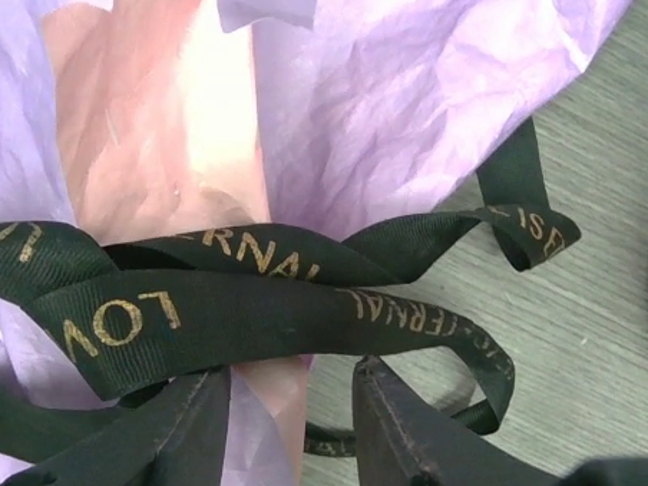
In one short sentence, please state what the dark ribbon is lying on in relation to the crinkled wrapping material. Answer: The dark ribbon lies across the top of the crinkled wrapping material.
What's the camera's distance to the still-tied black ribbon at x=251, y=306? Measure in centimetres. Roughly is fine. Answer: 14 centimetres
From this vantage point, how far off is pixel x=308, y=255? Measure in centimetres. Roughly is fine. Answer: 17 centimetres
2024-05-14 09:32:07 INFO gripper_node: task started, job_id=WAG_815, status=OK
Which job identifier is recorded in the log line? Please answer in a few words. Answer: WAG_815
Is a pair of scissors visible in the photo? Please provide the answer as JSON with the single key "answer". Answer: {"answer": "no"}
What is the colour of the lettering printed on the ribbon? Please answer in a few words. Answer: Gold
